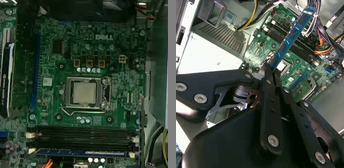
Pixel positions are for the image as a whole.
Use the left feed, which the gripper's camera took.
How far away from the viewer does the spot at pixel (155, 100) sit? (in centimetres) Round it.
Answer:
29 centimetres, roughly.
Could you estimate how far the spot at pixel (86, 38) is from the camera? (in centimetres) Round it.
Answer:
The camera is 36 centimetres from the spot at pixel (86, 38).
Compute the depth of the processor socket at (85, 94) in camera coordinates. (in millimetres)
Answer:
Roughly 355 millimetres.
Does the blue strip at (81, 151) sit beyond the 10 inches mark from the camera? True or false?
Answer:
true
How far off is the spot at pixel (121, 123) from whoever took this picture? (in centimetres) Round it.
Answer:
35 centimetres, roughly.
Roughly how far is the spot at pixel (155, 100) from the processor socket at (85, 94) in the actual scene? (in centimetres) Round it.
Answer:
I get 11 centimetres.
